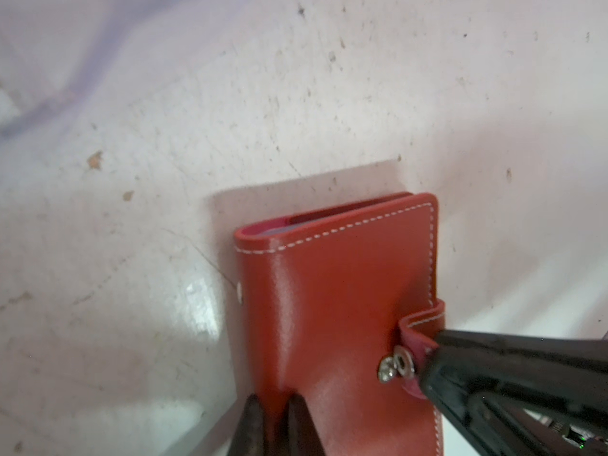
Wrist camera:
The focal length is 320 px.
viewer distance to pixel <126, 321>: 7.4 cm
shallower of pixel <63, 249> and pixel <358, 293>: pixel <63, 249>
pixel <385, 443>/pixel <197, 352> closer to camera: pixel <197, 352>
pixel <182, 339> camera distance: 8.3 cm
